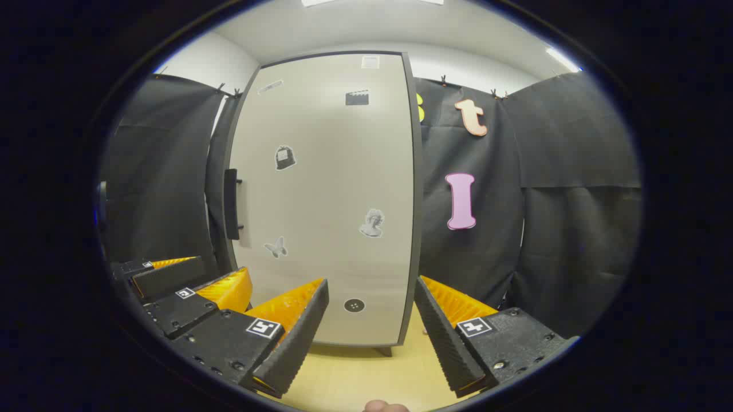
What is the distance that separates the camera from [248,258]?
30.9 cm

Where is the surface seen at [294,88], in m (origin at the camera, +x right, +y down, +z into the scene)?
(-0.153, -0.289, 0.280)

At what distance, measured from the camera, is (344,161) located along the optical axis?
11.64 inches

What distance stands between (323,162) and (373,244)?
180 mm

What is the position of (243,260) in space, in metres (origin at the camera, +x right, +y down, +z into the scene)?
(-0.262, 0.120, 0.309)

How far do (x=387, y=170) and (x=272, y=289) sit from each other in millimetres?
357

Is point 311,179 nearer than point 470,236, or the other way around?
point 311,179

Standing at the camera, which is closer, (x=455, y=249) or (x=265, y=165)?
(x=265, y=165)

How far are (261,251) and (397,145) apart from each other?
0.339 metres

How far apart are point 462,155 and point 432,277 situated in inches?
28.84

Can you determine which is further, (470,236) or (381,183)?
(470,236)

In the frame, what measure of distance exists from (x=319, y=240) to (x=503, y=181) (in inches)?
38.87

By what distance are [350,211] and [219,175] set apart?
3.174 feet

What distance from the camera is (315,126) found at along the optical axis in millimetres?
289

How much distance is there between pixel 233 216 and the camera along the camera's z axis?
0.272 metres

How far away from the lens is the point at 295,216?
0.304 m

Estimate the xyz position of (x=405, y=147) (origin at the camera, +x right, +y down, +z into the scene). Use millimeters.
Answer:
(64, -121, 292)

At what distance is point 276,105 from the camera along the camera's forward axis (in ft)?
0.931

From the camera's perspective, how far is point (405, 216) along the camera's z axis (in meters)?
0.303

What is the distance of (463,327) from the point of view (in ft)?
0.205

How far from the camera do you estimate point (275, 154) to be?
0.964 feet
